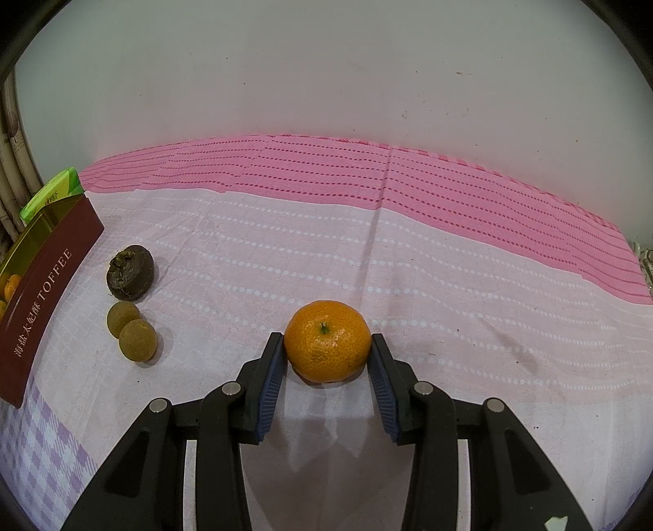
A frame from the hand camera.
How far is the dark brown wrinkled fruit at pixel [130, 275] from me, looking through this camera (cm)?

13.2 cm

how wide the orange at pixel [327, 340] is (cm)?

3.7 cm

Please determine how far apart the small round fruit at pixel [137, 340] and the orange at pixel [327, 340] are. (Unit: cm)

10.4 cm

Please tell me the depth of the orange at pixel [327, 340] as seen from the camera. (Unit: cm)

9.9 cm

